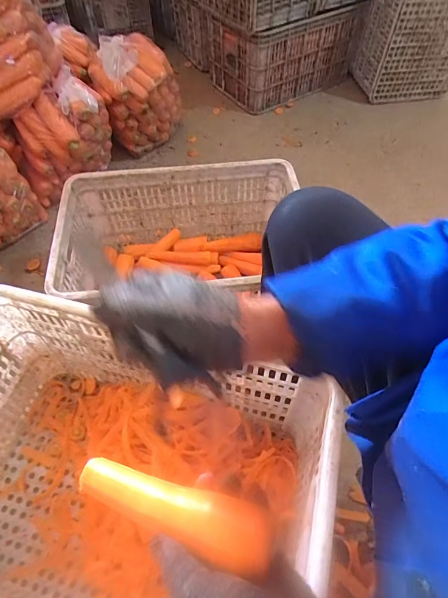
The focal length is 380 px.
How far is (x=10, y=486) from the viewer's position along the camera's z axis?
740 mm

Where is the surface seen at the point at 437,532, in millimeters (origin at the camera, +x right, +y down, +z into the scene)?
(124, 135, 218)

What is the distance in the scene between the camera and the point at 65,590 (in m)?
0.638

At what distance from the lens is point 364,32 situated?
1532mm

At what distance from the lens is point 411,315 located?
0.297m

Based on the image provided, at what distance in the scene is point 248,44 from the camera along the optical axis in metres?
1.394

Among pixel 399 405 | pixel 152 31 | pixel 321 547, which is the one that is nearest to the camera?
pixel 399 405

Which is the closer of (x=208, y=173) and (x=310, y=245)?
(x=310, y=245)

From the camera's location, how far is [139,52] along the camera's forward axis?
119.5cm

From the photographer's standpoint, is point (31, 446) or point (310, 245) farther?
point (31, 446)

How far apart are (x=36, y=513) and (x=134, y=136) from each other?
115.0 centimetres

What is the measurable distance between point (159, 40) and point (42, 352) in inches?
75.07

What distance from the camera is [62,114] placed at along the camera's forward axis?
106.7 cm

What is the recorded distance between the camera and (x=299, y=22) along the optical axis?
1.423m

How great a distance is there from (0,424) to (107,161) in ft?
2.958

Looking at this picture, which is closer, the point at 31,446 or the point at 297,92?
the point at 31,446

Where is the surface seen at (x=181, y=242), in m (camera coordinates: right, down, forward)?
(-0.115, -0.150, 1.006)

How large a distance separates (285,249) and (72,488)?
2.067 ft

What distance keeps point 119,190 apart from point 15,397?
51.8 centimetres

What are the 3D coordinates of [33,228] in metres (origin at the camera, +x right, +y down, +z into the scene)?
(-0.581, -0.215, 1.149)

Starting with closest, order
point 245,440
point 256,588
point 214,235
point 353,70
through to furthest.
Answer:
point 256,588
point 245,440
point 214,235
point 353,70

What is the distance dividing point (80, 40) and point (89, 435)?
126.4 cm

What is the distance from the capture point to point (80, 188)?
2.949ft
